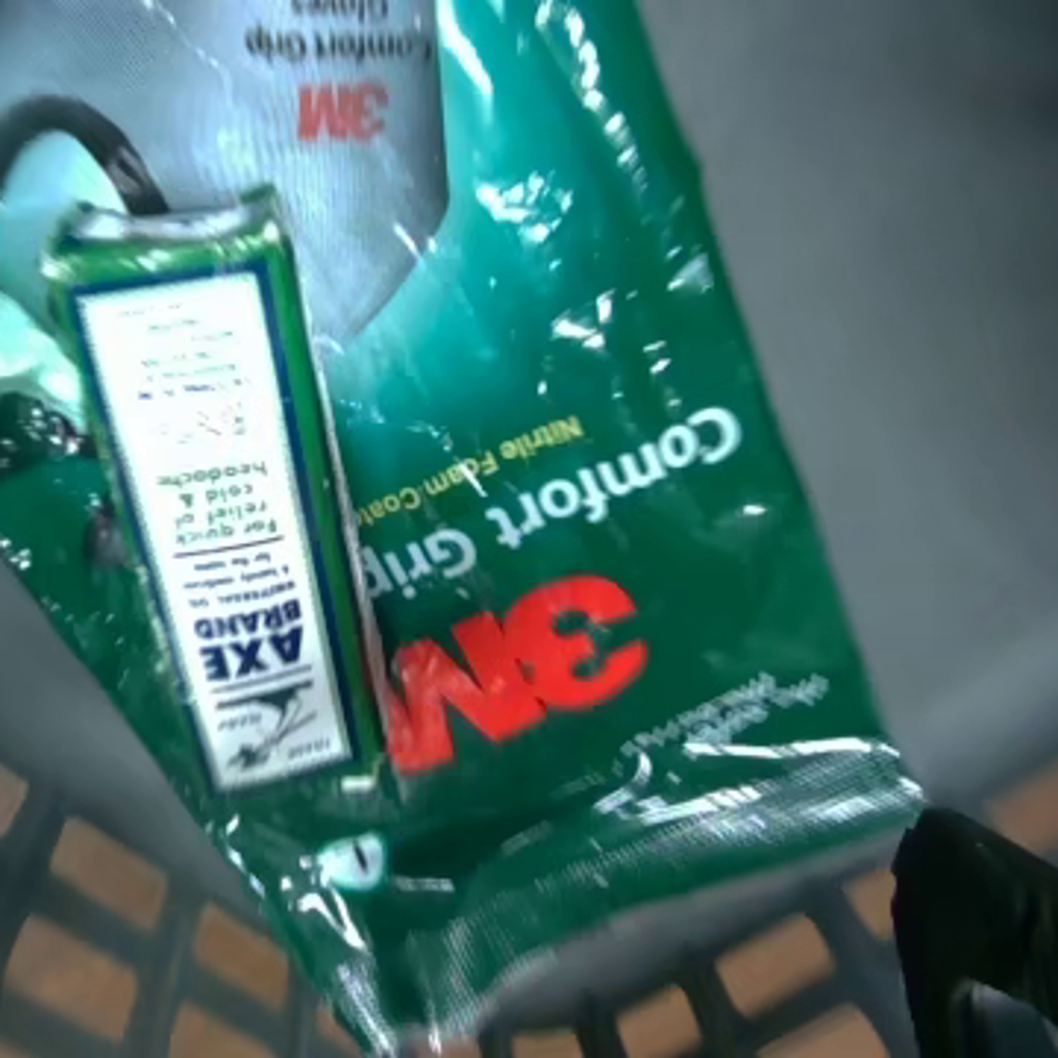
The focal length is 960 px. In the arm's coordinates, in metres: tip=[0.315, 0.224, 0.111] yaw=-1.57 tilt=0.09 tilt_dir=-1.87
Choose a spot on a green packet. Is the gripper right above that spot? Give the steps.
Green packet: at (577, 745)
Going straight down, the gripper lands at: (368, 561)
Error right in the picture ~ 0.042 m
Error up in the picture ~ -0.052 m
Picture right, in the arm's axes = (cos(yaw), sin(yaw)) = (cos(-1.57), sin(-1.57)) = (0.001, -1.000)
Picture up, in the arm's axes = (-sin(yaw), cos(yaw)) = (1.000, 0.001)
Move = error right * picture right + error up * picture up = 0.042 * (0.001, -1.000) + (-0.052) * (1.000, 0.001) = (-0.052, -0.042) m
Target = tip + move = (0.315, 0.224) + (-0.052, -0.042) = (0.263, 0.182) m
Distance to move = sqrt((-0.052)**2 + (-0.042)**2) = 0.067 m
Lined up (within 0.02 m)? 0.067 >= 0.02, so no
